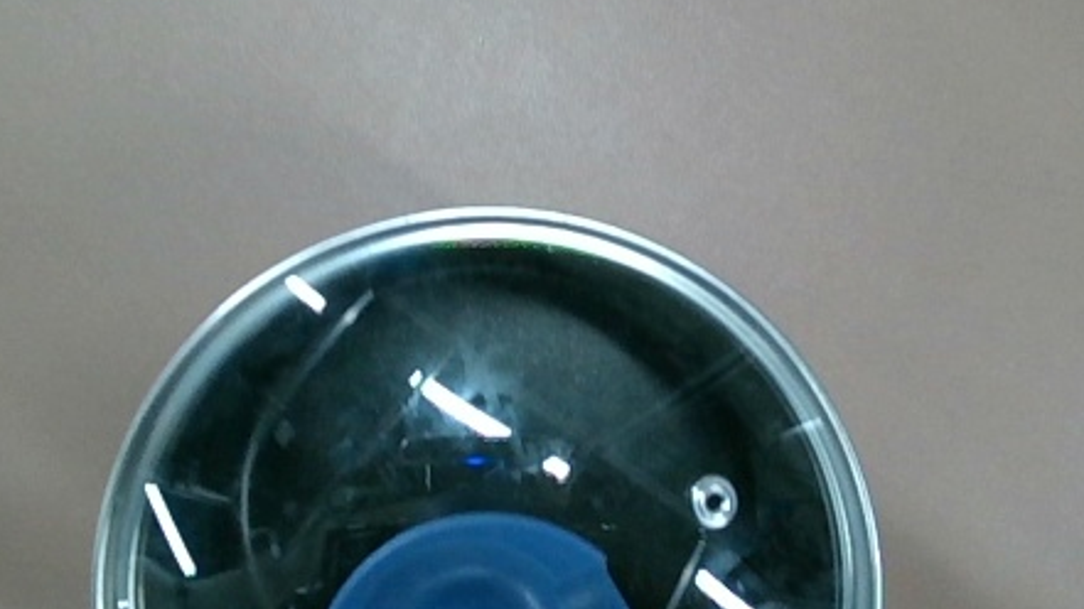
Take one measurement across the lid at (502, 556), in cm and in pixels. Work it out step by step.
Actual size ≈ 17.7 cm
Edges: (97, 556), (876, 556)
Size in the image = 876 - 97 = 779 px
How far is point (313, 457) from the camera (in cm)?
24.1
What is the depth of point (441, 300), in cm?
23.9
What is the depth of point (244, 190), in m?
0.286
